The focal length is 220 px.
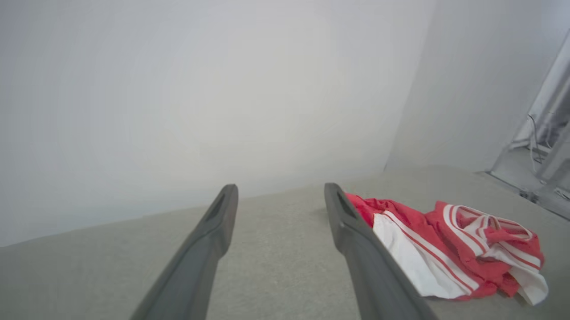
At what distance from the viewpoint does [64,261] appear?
26.6 centimetres

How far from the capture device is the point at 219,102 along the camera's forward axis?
45.7 cm

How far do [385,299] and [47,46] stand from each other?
507mm

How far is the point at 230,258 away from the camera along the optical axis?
0.28 metres

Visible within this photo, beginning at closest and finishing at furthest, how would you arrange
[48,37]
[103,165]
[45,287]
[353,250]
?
[353,250], [45,287], [48,37], [103,165]

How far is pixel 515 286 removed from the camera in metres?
0.25

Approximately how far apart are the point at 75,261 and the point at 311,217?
32.7cm

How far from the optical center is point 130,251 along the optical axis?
0.29 m

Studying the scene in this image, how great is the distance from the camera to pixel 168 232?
1.045ft

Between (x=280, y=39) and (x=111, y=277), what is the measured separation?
0.48 metres

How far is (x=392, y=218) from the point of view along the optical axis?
31.0 cm

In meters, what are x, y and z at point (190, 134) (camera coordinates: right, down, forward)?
(-0.195, -0.041, 0.460)

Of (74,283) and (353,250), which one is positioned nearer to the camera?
(353,250)

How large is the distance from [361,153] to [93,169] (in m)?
0.69

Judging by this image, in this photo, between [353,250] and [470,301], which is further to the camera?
[470,301]

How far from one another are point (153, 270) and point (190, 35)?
0.38 m

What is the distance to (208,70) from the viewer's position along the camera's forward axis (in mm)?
422

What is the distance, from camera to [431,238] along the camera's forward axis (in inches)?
10.95

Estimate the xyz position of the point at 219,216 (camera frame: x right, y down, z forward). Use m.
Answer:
(-0.024, 0.024, 0.082)

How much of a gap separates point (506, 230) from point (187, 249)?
1.202ft

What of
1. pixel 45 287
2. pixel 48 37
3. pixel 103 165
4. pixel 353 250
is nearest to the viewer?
pixel 353 250

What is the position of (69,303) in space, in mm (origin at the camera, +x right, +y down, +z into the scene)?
(-232, 164, 221)
